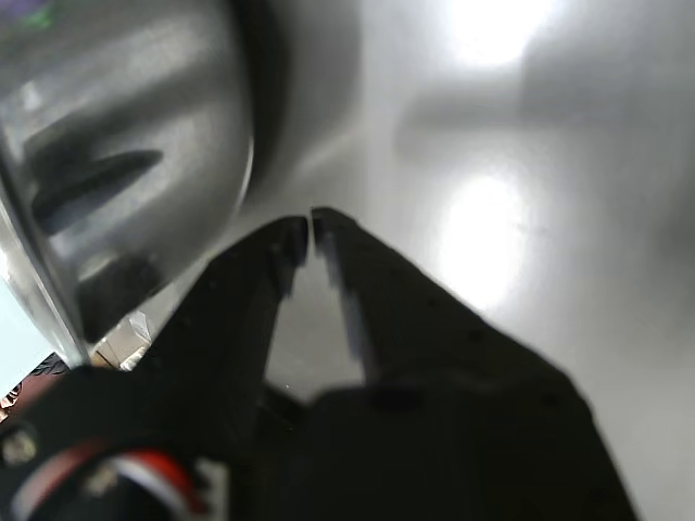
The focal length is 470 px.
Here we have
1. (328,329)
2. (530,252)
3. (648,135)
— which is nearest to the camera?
(648,135)

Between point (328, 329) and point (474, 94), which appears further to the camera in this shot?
point (328, 329)

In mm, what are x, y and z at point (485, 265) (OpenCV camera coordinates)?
(50, 1, 152)

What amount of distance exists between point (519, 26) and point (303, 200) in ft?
0.363

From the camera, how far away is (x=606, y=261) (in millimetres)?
122

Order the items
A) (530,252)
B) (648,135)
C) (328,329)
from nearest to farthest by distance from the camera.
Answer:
(648,135)
(530,252)
(328,329)

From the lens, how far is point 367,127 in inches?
5.80

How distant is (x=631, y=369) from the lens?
135 mm

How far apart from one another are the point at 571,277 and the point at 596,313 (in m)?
0.016

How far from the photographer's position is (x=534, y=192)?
12.6 cm

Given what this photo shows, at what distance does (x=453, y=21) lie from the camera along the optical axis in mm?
109

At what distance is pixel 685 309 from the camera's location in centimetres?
11.1

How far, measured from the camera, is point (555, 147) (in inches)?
4.47

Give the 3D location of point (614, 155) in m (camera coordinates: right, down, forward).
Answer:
(0.074, -0.029, 0.104)

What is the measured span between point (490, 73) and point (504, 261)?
62 millimetres

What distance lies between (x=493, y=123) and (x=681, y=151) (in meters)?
0.056

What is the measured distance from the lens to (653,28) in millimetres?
77

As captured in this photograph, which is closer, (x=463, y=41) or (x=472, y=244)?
(x=463, y=41)

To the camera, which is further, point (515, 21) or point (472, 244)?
point (472, 244)

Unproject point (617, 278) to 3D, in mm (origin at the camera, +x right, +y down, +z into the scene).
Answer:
(86, 5, 123)

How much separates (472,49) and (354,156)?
2.35 inches

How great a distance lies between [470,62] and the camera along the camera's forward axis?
114 mm
